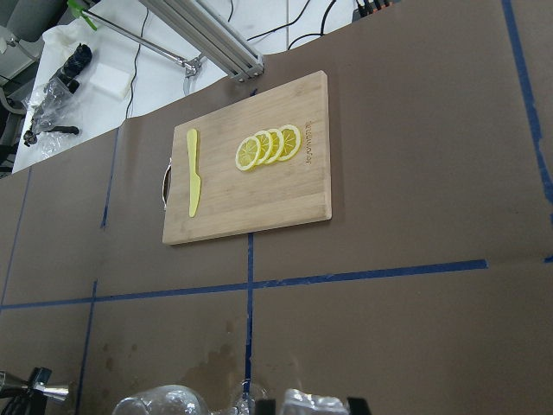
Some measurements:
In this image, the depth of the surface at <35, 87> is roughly 146.0 centimeters.
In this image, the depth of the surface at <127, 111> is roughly 113.6 centimeters.
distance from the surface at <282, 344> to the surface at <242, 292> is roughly 10.4 centimeters
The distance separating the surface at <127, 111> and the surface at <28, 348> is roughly 65.1 centimeters.
